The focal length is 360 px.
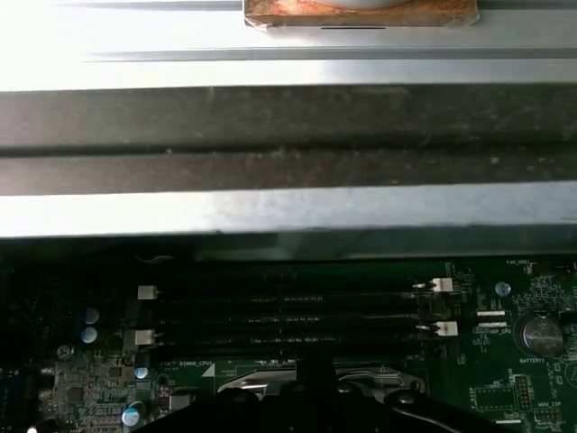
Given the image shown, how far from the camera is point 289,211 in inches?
1.69

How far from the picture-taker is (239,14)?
0.244 metres

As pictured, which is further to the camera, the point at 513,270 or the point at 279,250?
the point at 513,270

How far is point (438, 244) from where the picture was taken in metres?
0.159

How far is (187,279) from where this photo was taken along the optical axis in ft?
0.613

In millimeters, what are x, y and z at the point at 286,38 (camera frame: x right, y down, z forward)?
(-2, -124, 240)

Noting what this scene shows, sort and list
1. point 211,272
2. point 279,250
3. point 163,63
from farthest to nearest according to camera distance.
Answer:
point 163,63, point 211,272, point 279,250

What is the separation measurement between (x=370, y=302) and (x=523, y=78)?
18.8cm

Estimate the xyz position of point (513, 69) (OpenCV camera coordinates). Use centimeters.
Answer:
(15.2, -10.2, 23.8)

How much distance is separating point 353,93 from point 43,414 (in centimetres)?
21.2

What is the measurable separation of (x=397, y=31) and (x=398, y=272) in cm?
16.8

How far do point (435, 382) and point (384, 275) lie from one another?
0.058m

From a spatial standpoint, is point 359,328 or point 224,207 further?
point 359,328

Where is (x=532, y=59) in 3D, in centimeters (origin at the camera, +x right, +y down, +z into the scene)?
(16.6, -11.0, 24.0)

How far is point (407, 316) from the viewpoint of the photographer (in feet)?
0.599

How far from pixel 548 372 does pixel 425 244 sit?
103 millimetres

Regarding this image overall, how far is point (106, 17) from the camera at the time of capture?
0.796 ft

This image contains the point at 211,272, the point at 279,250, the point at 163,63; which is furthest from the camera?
the point at 163,63

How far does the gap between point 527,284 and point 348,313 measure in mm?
100

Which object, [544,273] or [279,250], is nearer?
[279,250]

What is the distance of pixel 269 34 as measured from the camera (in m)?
0.241

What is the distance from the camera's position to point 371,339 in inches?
7.09

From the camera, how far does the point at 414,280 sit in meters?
0.188
